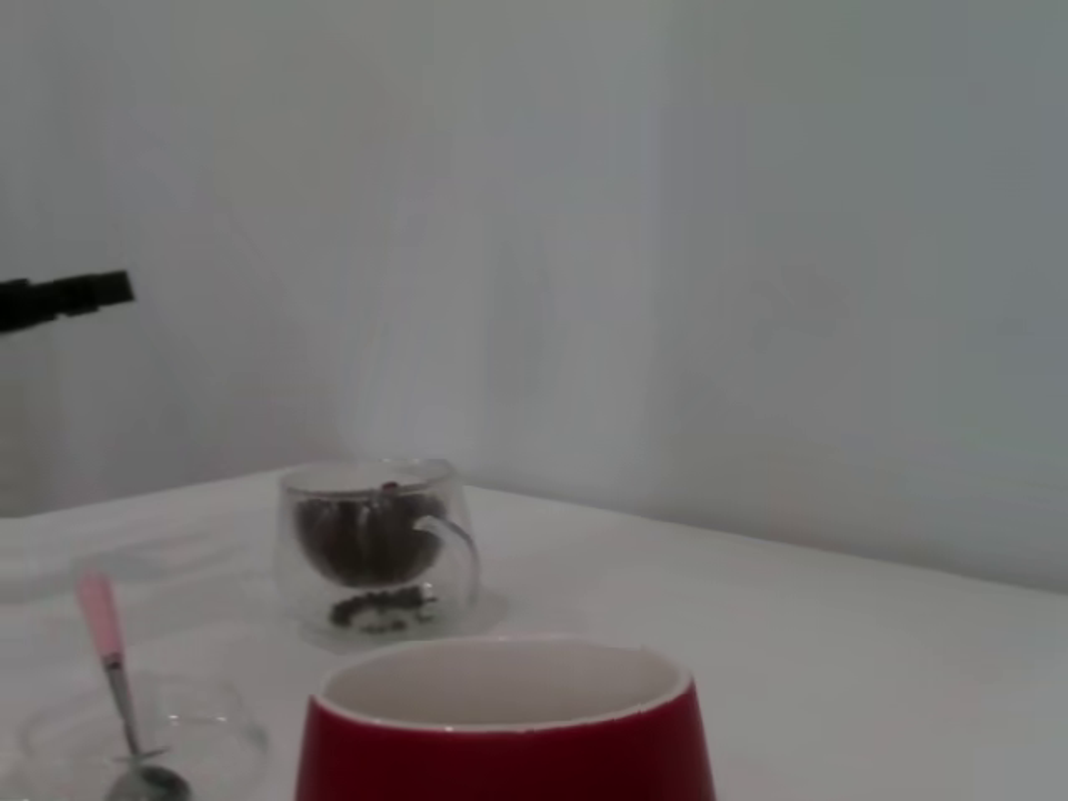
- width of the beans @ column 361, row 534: 5.6 centimetres
